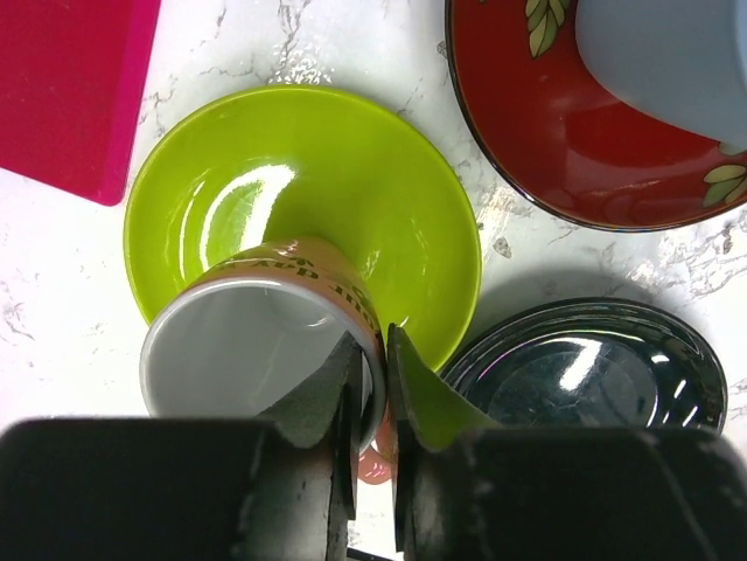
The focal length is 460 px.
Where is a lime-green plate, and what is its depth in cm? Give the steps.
Location: (278, 163)
Opposite edges: (133, 187), (478, 244)
Apparent span = sqrt((478 - 133)**2 + (244 - 187)**2) = 350 px
True span ~ 14.0 cm
Distance = focal length * true span / apparent span = 460 * 14.0 / 350 = 18.4 cm
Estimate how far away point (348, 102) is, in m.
0.17
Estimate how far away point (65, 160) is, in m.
0.19
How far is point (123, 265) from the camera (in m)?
0.21
